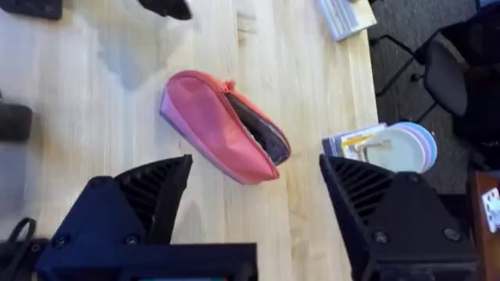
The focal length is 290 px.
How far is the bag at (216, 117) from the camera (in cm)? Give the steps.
Actual size: about 22.8 cm
Edges: (174, 75), (277, 178)
Size in the image = sqrt((277 - 174)^2 + (178 - 75)^2) = 146 px
Distance = focal length * actual size / size in the image = 290 * 22.8 / 146 = 45.3 cm
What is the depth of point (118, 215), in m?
0.118
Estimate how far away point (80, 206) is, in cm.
12.3
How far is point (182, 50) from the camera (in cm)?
50.0
